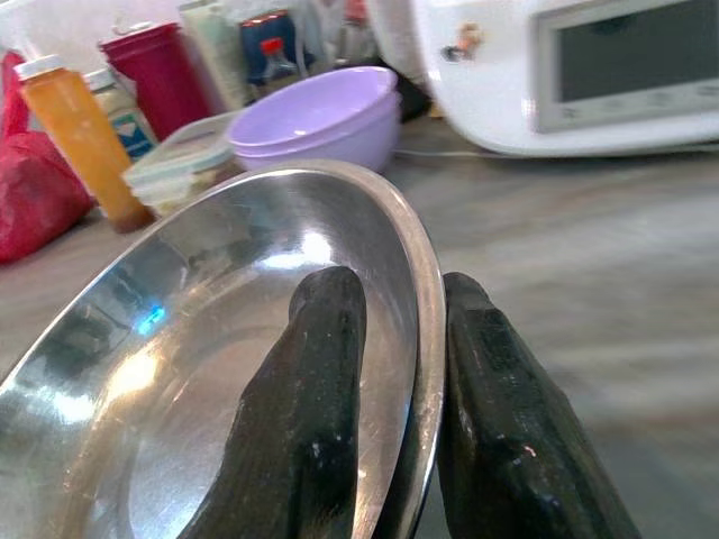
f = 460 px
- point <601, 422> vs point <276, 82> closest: point <601, 422>
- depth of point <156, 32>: 0.546 m
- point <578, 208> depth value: 0.266 m
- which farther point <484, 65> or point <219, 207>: point <484, 65>
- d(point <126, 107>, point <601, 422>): 0.591 m
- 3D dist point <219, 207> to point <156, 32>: 0.495 m
